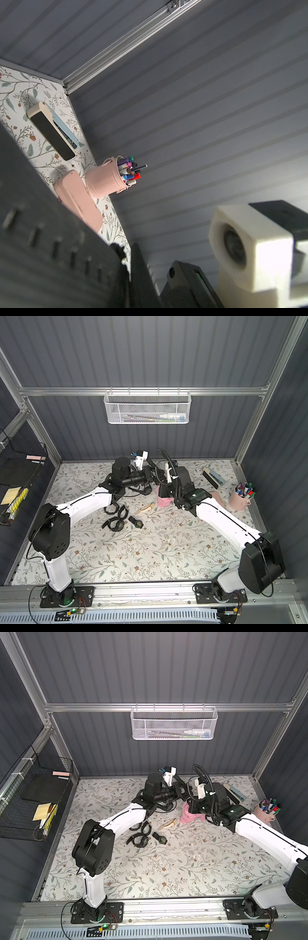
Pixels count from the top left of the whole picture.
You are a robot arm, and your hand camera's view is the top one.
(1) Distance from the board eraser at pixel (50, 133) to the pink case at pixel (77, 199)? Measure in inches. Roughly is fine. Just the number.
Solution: 7
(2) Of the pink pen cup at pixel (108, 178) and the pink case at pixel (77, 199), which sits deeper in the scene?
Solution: pink pen cup
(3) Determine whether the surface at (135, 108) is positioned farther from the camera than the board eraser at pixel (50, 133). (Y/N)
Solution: Y.
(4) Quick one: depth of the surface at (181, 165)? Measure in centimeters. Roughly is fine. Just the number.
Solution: 61
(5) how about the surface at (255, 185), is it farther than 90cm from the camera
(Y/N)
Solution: N.
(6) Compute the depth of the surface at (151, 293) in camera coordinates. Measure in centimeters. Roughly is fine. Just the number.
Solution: 6
